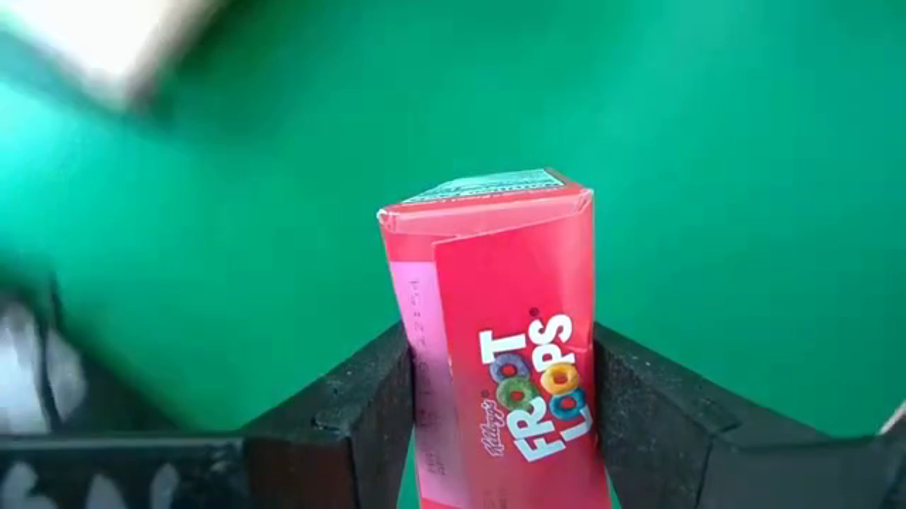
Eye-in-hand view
Query: Sideways adjustment for the pink-red carton near (489, 340) in cm? Answer in JSON. Use signs: + is right.
Result: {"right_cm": -0.4}
